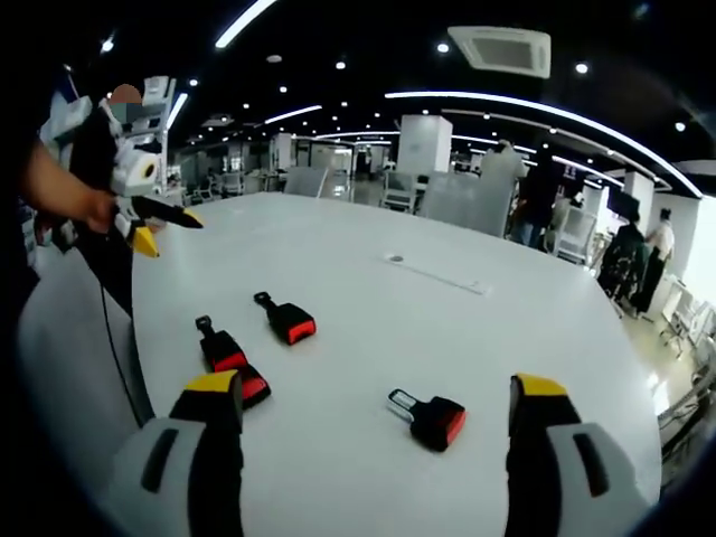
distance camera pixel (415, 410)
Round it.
The depth is 0.2 m.
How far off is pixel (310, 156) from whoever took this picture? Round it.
Somewhere near 6.0 m.
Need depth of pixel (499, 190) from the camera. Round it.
Around 0.9 m.
